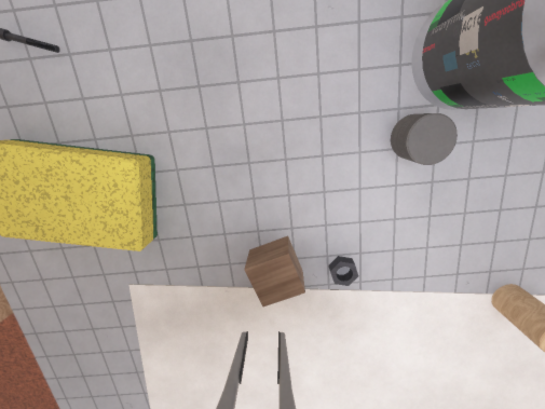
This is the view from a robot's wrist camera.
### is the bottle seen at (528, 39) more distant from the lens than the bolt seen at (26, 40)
no

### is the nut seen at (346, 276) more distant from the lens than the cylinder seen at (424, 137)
yes

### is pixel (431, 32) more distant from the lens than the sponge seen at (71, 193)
no

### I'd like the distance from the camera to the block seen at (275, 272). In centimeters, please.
I'd say 19.4cm.

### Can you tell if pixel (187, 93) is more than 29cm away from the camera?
no

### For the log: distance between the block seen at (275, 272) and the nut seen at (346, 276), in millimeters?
The distance is about 64mm.

